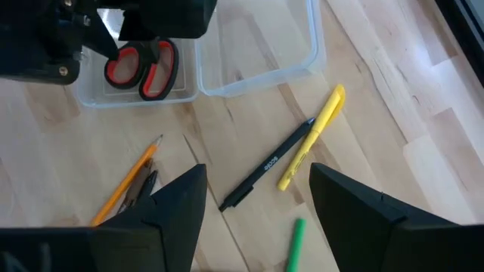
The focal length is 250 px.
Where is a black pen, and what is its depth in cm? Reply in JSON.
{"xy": [266, 168], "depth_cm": 26.7}
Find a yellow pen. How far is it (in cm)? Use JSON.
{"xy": [314, 135], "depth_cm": 27.3}
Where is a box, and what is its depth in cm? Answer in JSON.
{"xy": [181, 89], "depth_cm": 27.3}
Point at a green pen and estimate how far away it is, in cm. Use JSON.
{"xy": [294, 243], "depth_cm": 26.4}
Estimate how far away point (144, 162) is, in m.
0.258
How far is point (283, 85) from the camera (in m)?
0.285
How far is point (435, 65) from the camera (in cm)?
30.6
